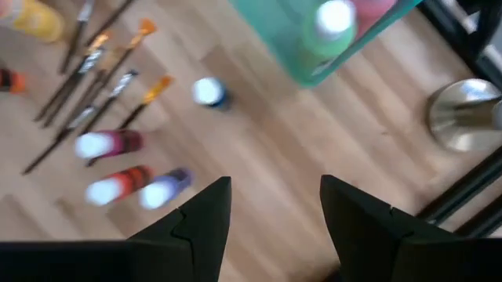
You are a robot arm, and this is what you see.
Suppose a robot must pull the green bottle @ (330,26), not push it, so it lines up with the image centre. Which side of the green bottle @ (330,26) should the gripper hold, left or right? left
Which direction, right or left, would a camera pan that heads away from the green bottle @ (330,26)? left
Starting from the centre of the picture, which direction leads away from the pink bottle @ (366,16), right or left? left
